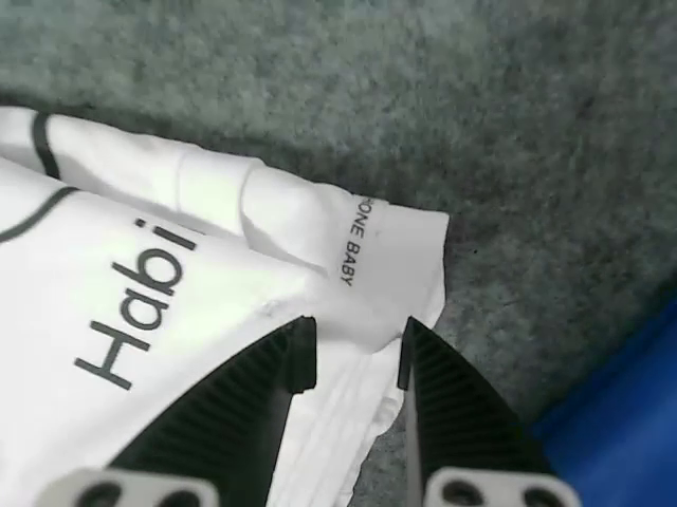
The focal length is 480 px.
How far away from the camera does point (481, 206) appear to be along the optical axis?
151mm

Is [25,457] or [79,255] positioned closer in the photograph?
[79,255]

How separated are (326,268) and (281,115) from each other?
5.0cm

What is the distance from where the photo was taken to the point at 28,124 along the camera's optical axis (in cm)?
13.2

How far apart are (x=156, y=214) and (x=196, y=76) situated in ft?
0.141

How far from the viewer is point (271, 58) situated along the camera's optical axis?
0.455ft

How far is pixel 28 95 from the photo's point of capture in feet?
0.458

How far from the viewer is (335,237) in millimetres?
128

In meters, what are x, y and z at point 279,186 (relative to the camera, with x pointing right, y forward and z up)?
(-0.018, 0.126, 0.018)

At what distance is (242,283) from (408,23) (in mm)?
88

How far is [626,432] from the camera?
0.485ft

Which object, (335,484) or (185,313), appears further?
(335,484)

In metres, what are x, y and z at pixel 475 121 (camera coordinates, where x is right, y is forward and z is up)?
(0.038, 0.144, 0.040)

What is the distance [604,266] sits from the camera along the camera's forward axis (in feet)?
0.518

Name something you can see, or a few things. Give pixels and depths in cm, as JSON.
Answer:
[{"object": "white shirt", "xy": [159, 264], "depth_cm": 12.8}]

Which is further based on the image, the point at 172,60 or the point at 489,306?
the point at 489,306

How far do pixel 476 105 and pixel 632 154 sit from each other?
0.052 metres

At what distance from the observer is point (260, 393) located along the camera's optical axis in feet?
0.331
